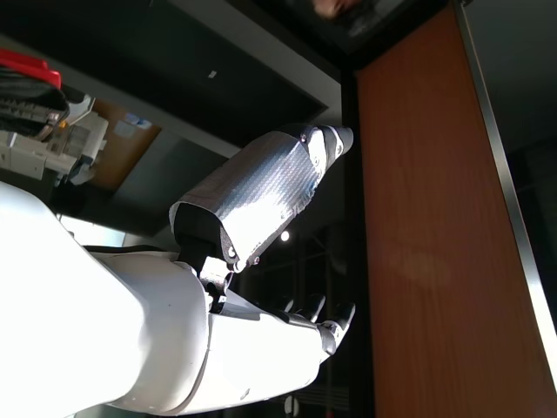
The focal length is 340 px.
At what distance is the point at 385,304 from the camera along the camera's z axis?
57.1cm

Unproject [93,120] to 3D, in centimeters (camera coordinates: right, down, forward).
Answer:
(-215.9, -105.2, 392.2)

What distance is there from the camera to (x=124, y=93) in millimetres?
3003

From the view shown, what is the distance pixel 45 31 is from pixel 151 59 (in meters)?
0.773

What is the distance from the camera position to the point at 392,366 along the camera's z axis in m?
0.520

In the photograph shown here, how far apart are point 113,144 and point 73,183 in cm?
95.7

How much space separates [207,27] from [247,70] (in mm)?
485

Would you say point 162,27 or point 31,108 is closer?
point 31,108

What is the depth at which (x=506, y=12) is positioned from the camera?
6.622ft

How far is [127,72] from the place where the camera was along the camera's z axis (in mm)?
2846

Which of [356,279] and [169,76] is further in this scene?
[169,76]

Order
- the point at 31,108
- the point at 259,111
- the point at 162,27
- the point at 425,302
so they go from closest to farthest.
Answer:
the point at 425,302, the point at 31,108, the point at 162,27, the point at 259,111

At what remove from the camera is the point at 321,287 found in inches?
163.79

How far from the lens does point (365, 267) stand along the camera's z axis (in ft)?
2.058

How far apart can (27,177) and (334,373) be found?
4072mm

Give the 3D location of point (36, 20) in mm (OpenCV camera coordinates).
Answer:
(-1792, -1403, 2487)

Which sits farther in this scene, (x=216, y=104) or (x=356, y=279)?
(x=216, y=104)

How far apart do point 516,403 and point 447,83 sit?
50.3cm

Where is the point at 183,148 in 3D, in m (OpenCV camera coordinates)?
(-1.139, -0.740, 4.006)

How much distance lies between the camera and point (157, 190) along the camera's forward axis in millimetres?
4670

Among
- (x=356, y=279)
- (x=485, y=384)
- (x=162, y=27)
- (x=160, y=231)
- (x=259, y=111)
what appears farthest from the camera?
(x=160, y=231)

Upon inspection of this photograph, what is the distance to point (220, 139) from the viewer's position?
3441 mm

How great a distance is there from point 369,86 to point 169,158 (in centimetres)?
371.1
